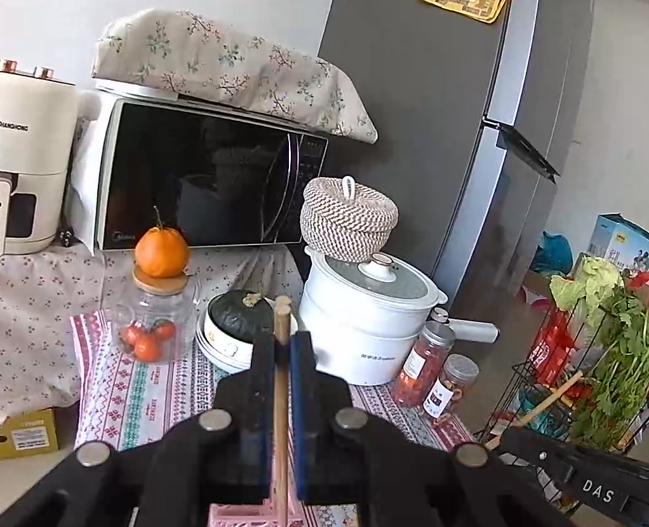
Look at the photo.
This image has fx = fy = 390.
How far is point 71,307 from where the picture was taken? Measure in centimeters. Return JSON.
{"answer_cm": 57.5}
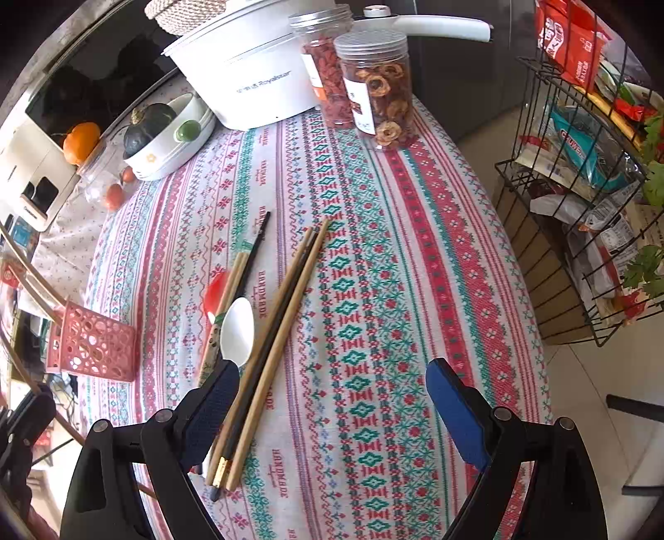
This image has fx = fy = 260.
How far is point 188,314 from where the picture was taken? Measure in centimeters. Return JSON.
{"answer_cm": 21.2}
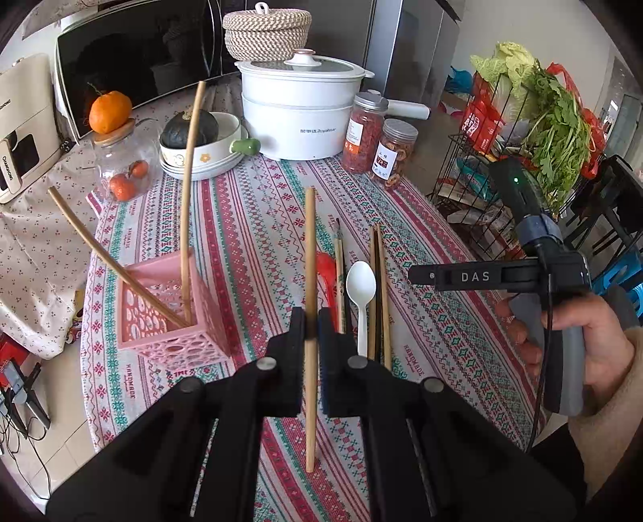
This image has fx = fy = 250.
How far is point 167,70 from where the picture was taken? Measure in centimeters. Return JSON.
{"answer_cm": 35.6}
